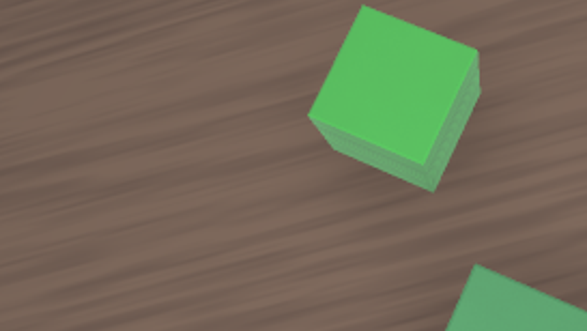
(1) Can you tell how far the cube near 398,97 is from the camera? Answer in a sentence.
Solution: The cube near 398,97 appears at a camera distance of 25.6 cm.
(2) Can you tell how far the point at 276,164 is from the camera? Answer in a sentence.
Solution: The point at 276,164 appears at a camera distance of 31.0 cm.
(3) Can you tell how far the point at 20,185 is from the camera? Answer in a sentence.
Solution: The point at 20,185 appears at a camera distance of 33.7 cm.
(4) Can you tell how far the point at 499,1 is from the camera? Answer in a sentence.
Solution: The point at 499,1 appears at a camera distance of 30.2 cm.
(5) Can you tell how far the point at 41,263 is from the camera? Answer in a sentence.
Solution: The point at 41,263 appears at a camera distance of 32.6 cm.
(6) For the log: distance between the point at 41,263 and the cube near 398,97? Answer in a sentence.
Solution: The estimated distance from the cube near 398,97 to the point at 41,263 is 16.8 cm.
